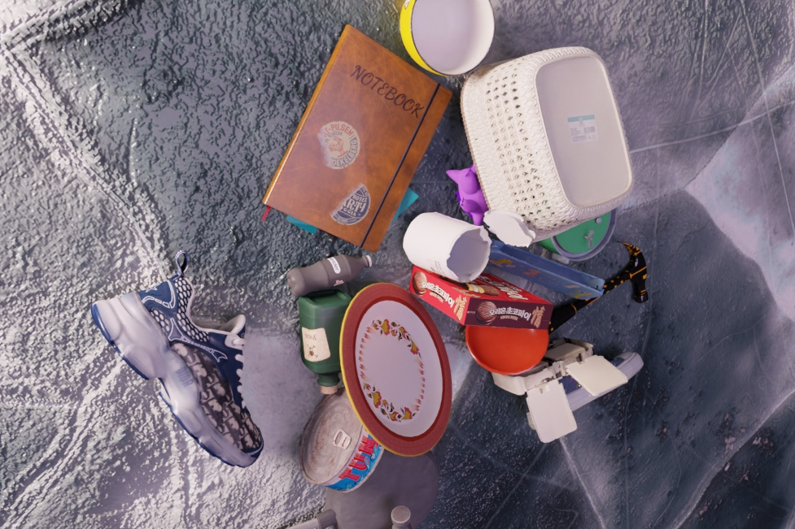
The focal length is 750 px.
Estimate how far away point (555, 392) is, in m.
1.065
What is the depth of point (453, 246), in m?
0.926
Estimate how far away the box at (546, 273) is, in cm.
109.1
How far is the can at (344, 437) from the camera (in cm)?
97.3
